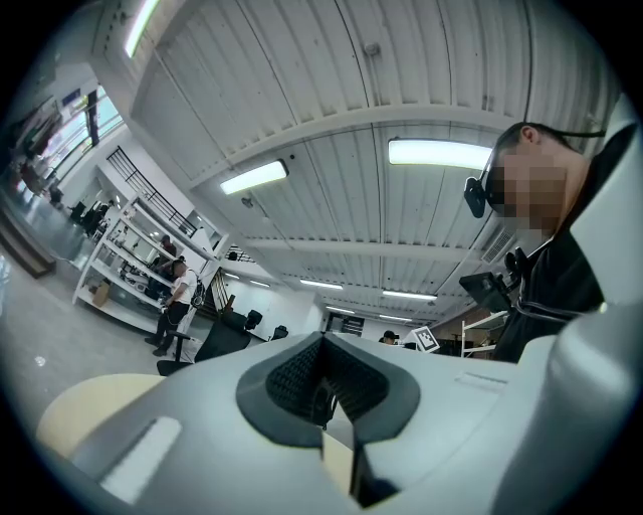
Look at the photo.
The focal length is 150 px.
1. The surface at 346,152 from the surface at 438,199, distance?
About 1.20 m
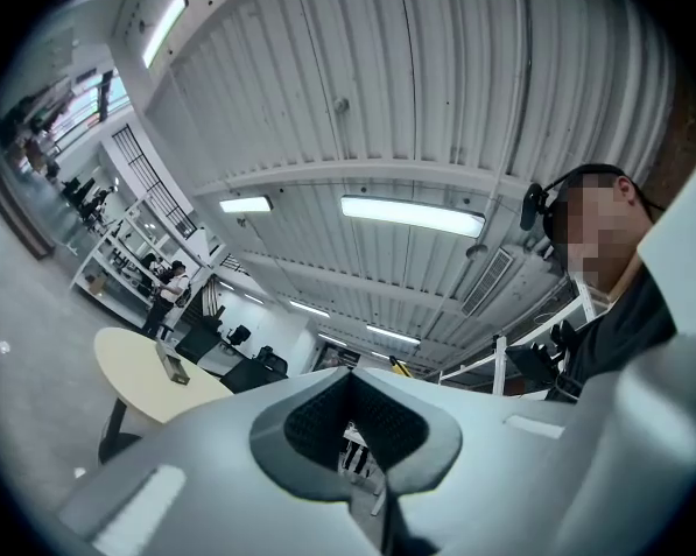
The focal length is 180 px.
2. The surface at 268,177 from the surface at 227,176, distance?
About 1.14 m
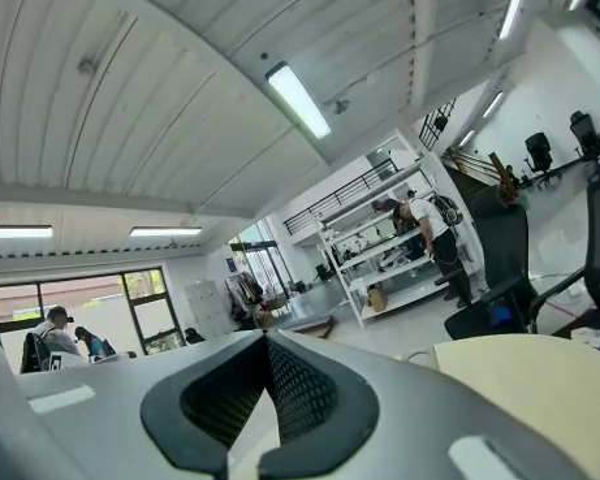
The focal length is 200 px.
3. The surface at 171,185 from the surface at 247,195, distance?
About 1.53 m
